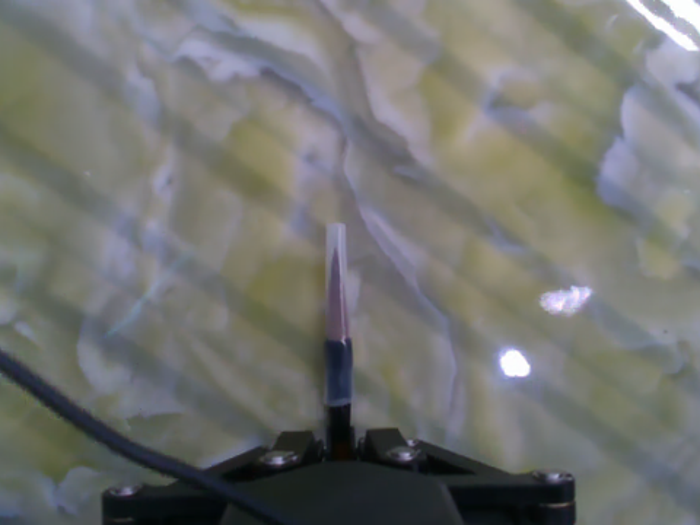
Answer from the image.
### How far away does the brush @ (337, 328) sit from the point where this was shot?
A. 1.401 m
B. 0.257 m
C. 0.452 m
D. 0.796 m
B.

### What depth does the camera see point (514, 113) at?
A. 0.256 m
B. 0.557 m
A.

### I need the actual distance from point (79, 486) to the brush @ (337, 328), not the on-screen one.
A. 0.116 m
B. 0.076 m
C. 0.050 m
A.

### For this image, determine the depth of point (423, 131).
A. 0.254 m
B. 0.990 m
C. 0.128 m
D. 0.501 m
A.

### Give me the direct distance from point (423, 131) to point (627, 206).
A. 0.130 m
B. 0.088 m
B.

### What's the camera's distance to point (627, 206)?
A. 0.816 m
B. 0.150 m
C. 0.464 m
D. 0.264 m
D.

